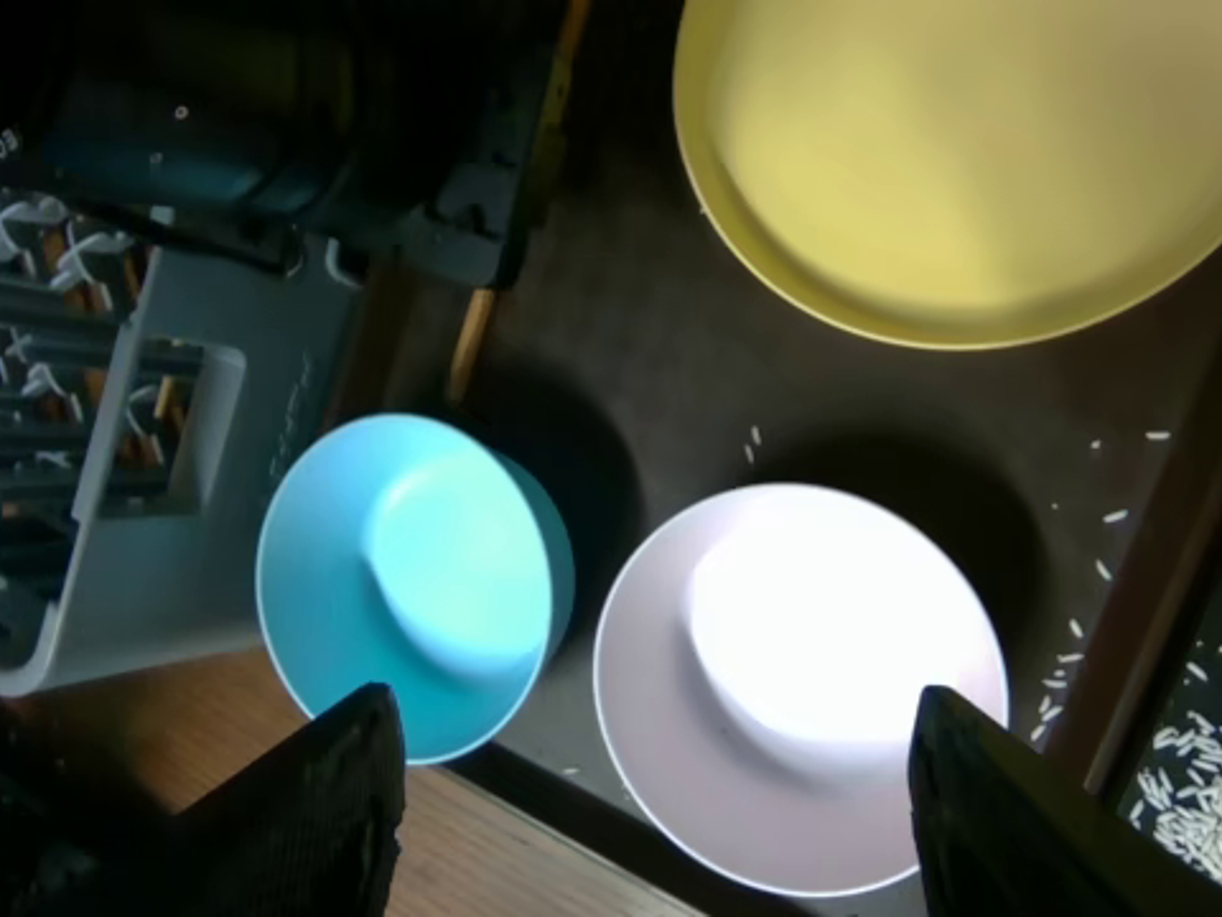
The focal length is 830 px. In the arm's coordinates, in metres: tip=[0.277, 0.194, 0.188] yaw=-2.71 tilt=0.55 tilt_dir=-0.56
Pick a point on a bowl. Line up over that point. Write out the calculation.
Bowl: pixel (413, 543)
Spot straight below the gripper: (831, 576)
Offset right in the image ≈ -0.165 m
Offset up in the image ≈ 0.005 m
Image right, in the arm's axes = (cos(yaw), sin(yaw)) = (cos(-2.71), sin(-2.71)) = (-0.908, -0.418)
Image up, in the arm's axes = (-sin(yaw), cos(yaw)) = (0.418, -0.908)
Move = offset right * image right + offset up * image up = -0.165 * (-0.908, -0.418) + 0.005 * (0.418, -0.908) = (0.152, 0.064) m
Target = tip + move = (0.277, 0.194) + (0.152, 0.064) = (0.429, 0.258) m
Length of the move = sqrt(0.152^2 + 0.064^2) = 0.165 m
Lined up to begin with (within 0.02 m)? 0.165 >= 0.02, so no
